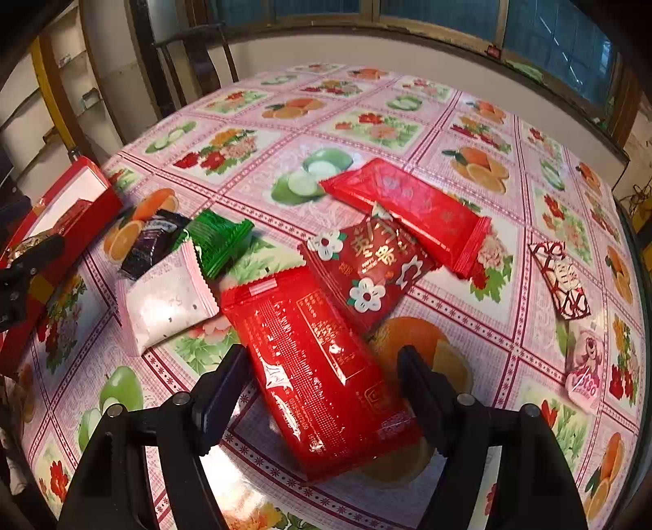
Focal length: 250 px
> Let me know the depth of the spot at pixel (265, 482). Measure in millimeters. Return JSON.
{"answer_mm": 87}
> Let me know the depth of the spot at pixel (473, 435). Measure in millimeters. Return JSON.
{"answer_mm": 52}
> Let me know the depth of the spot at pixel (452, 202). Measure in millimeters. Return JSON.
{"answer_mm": 148}
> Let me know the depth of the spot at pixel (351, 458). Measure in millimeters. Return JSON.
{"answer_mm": 77}
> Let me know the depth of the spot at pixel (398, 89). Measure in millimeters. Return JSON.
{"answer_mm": 315}
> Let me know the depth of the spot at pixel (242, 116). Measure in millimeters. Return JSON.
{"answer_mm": 264}
